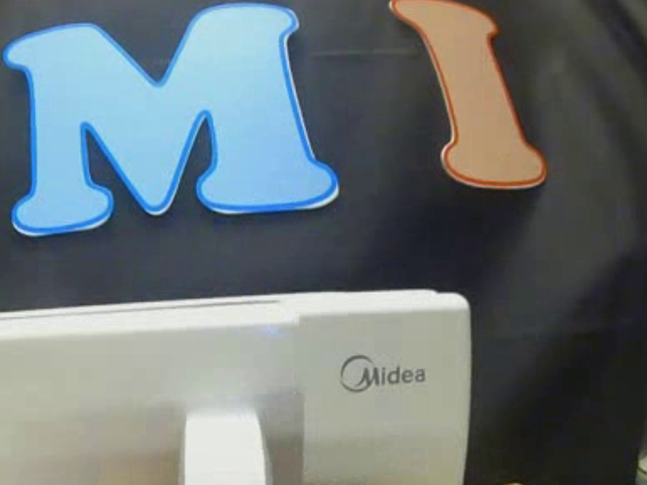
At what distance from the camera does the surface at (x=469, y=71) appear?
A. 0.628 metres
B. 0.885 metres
A

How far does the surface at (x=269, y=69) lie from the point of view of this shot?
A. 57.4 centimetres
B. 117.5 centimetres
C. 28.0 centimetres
A

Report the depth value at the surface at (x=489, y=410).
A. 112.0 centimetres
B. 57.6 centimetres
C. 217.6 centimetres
B

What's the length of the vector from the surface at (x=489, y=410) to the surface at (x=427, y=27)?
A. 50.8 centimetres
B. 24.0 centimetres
A

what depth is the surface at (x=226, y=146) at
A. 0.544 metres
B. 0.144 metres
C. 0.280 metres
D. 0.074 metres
A

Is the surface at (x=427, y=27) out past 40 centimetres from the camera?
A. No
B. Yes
B

